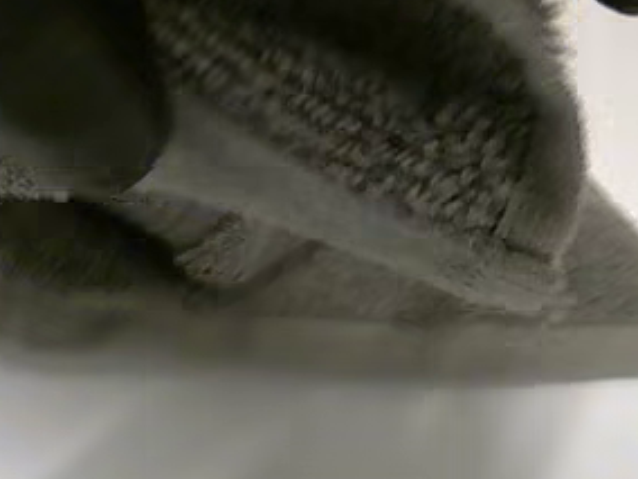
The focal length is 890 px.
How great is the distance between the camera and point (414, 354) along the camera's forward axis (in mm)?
240

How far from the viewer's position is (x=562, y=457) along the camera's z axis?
0.232m

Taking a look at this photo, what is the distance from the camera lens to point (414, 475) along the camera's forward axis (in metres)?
0.215

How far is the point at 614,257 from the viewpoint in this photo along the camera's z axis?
0.284 metres
